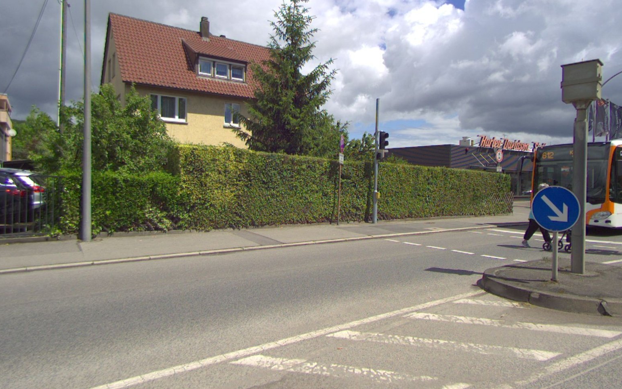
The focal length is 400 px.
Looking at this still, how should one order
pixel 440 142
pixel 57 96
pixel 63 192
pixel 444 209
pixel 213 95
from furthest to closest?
pixel 440 142 → pixel 213 95 → pixel 444 209 → pixel 57 96 → pixel 63 192

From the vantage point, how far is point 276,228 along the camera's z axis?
1139 centimetres

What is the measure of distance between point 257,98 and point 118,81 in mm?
10888

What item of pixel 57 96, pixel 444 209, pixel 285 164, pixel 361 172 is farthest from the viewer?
pixel 444 209

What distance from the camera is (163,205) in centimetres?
995

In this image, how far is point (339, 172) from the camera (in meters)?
13.6

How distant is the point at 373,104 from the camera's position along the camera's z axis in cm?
1410

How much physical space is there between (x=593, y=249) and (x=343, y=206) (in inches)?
270

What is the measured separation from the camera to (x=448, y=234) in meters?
11.6

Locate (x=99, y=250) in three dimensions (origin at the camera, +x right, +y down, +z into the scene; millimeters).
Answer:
(-4166, 1058, 7691)

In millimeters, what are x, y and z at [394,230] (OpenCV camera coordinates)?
(2488, 1014, 12057)

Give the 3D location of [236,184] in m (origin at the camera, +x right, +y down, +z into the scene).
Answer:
(-2.10, -0.26, 11.00)

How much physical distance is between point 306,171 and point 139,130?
5029 mm

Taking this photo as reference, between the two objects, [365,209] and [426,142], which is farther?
[426,142]

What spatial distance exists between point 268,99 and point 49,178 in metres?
9.78

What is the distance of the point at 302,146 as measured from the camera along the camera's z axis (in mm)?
15474

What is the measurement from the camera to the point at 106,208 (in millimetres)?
9058

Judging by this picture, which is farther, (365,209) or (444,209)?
(444,209)

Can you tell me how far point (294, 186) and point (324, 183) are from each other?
4.12ft

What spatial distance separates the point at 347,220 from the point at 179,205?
5.83 metres

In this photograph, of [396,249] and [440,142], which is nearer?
[396,249]

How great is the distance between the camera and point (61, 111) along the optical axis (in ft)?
29.4

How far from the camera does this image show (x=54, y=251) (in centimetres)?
741
